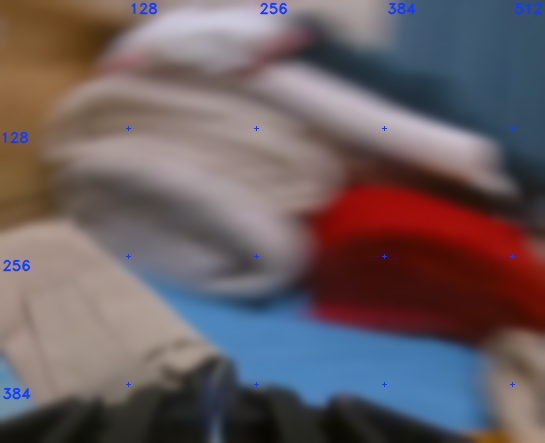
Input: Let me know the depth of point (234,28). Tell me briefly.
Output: It's 30 inches away.
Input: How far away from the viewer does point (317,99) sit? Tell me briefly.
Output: The camera is 31 inches from point (317,99).
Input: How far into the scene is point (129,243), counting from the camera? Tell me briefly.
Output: Approximately 30 inches.
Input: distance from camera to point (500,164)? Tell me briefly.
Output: Roughly 32 inches.
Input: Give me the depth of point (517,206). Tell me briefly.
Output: 33 inches.
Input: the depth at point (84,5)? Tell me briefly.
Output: About 32 inches.
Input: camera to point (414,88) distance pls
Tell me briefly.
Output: I'd estimate 33 inches.
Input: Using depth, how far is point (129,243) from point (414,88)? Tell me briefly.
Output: Around 29 inches, point to point.
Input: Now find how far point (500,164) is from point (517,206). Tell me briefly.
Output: The distance is about 5 inches.
